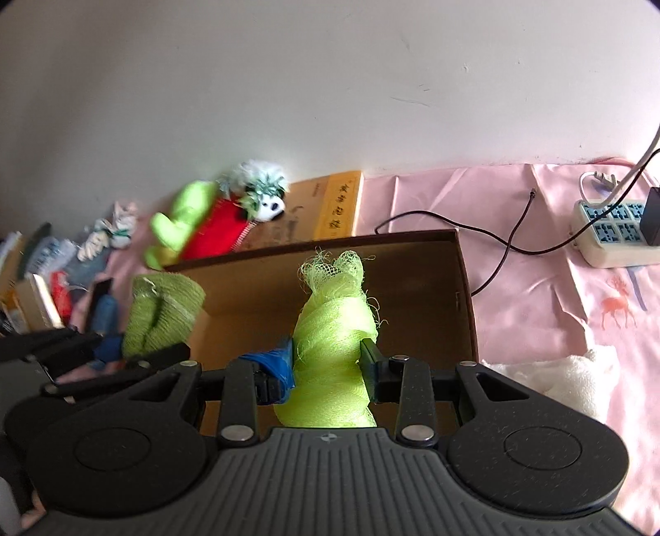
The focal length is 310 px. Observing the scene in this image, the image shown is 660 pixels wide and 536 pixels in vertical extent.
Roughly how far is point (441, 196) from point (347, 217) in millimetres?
143

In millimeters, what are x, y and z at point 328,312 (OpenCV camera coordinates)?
(-1, 19, 136)

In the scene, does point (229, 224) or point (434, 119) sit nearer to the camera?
point (434, 119)

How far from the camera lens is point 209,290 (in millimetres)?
350

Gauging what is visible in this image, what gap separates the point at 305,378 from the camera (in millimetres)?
127

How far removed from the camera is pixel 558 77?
292 millimetres

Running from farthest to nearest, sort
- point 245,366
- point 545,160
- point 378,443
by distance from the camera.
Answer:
point 545,160, point 245,366, point 378,443

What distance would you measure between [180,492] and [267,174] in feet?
1.594

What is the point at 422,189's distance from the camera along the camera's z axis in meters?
0.449

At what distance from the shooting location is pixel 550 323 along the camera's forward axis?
10.04 inches

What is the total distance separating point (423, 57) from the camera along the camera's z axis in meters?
0.336

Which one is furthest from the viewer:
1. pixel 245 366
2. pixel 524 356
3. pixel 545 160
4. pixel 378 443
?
pixel 545 160

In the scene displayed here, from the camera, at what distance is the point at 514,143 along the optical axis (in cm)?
40.0

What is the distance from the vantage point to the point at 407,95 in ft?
1.268

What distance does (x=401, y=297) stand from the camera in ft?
1.024

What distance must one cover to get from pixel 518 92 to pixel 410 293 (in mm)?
347

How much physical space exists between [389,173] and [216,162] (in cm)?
31.8

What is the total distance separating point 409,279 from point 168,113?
50.0 centimetres

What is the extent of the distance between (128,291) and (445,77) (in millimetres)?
657

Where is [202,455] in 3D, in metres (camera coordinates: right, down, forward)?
(-0.024, 0.035, 0.047)

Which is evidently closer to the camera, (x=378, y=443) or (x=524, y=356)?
(x=378, y=443)

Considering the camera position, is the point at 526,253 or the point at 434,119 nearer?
the point at 526,253

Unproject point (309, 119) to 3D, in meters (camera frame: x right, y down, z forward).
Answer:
(-0.035, -0.236, 0.444)
